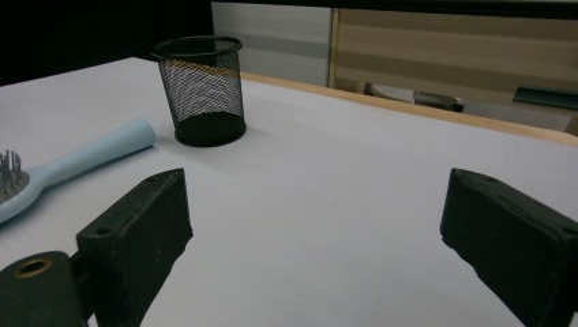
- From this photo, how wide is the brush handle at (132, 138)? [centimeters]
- I'd put it at 2.1cm.
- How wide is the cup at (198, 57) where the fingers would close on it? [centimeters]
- 7.4cm wide.
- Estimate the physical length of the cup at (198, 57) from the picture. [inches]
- It measures roughly 4.9in.
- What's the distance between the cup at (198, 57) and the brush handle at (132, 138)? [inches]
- That's roughly 4.2in.
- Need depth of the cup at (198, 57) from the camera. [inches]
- It's roughly 10.6in from the lens.
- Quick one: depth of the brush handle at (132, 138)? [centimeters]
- 29.9cm, roughly.
